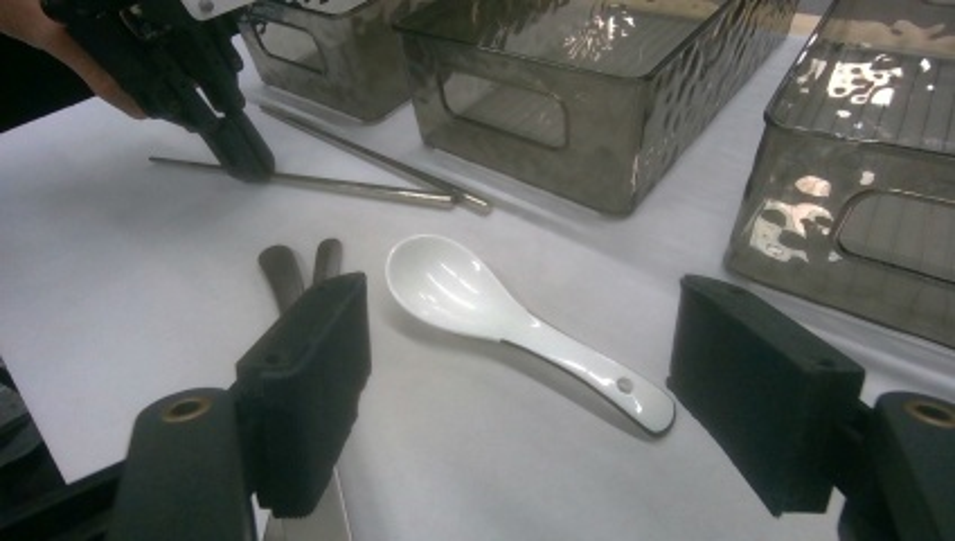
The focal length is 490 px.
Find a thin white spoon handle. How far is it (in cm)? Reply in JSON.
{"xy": [631, 393], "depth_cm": 18.3}
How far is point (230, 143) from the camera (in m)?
0.296
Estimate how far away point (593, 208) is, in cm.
25.8
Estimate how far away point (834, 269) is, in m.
0.187
